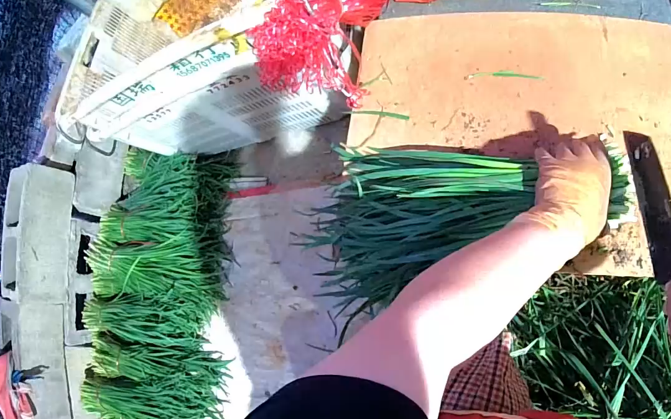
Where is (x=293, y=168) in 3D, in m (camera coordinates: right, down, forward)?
(-0.102, -0.097, 0.914)

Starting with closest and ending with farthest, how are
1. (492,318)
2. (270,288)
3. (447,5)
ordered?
(492,318) → (447,5) → (270,288)

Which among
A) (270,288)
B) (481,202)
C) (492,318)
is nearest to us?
(492,318)

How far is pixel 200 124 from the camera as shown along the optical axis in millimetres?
839

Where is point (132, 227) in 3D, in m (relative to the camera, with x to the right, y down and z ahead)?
(-0.577, 0.039, 0.968)

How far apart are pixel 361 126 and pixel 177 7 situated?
2.419ft

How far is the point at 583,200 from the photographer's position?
1.020ft

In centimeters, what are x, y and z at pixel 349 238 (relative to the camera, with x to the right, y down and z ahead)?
(1.7, 3.6, 47.7)

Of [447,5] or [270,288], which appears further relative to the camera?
[270,288]

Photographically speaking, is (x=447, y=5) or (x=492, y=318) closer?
(x=492, y=318)

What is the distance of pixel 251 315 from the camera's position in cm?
88.3

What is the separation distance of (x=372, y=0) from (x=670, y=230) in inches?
19.68

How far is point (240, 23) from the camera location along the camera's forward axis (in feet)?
1.59

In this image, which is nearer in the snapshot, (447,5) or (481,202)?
(481,202)

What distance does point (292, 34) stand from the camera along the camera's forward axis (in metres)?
0.45

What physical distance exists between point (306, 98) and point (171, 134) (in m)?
0.35

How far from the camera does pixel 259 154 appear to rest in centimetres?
96.6

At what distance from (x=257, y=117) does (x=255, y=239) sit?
0.29 m

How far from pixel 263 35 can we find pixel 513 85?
1.161ft

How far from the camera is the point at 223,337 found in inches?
35.87

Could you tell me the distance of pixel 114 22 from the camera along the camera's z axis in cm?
81.3

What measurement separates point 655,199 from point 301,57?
0.45m

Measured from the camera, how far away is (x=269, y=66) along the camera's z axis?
51.5 cm
